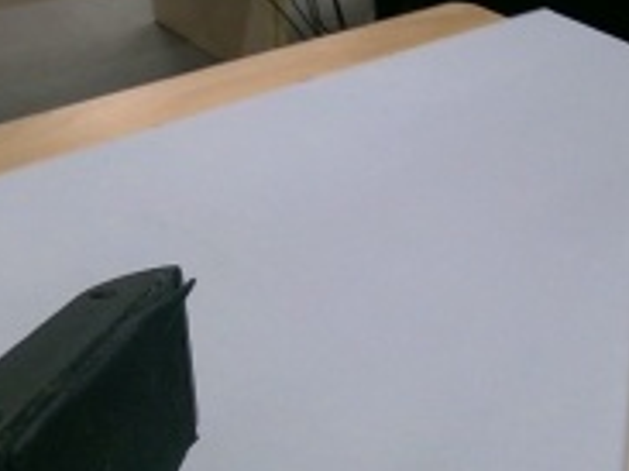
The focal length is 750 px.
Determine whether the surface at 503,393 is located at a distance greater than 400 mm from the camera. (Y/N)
N

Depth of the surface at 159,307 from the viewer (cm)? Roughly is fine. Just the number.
9

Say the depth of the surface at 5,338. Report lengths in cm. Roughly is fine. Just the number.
34

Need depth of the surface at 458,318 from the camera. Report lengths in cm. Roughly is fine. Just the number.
35

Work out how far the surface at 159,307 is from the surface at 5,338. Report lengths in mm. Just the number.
281

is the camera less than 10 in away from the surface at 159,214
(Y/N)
N

